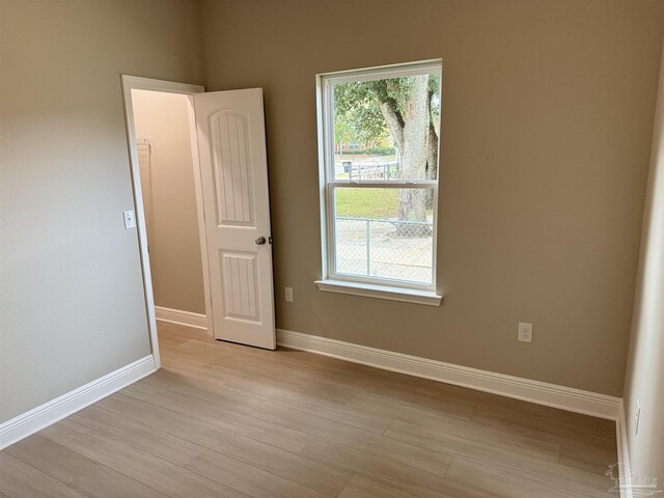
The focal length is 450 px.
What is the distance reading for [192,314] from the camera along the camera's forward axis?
13.2 feet

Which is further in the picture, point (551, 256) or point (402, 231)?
point (402, 231)

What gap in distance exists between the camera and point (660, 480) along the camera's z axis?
1379 mm

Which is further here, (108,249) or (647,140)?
(108,249)

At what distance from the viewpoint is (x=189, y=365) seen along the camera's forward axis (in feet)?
10.8

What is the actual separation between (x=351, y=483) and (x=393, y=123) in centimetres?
207

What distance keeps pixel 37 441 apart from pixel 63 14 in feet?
7.82

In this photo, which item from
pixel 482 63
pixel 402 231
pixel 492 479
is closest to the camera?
pixel 492 479

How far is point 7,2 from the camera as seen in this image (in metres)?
2.27

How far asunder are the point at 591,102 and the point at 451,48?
0.80 meters

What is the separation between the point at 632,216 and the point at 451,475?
1572 millimetres

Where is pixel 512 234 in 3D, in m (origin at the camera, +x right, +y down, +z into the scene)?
(1.04, -0.08, 2.57)

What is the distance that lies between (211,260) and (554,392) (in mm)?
2616

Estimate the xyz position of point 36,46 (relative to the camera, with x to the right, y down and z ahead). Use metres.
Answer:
(-1.59, -1.09, 2.41)

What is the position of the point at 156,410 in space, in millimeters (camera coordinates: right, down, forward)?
(-1078, 989, 2736)

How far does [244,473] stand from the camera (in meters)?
2.16

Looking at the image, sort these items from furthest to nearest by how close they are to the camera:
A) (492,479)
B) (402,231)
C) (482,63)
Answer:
(402,231) → (482,63) → (492,479)

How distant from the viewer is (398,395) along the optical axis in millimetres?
2820

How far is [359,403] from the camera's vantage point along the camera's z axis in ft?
9.04

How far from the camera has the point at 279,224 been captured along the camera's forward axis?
11.0 feet

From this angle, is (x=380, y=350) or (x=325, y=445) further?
(x=380, y=350)

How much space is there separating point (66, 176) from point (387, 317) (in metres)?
2.18

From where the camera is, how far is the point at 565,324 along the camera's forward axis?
2533 millimetres
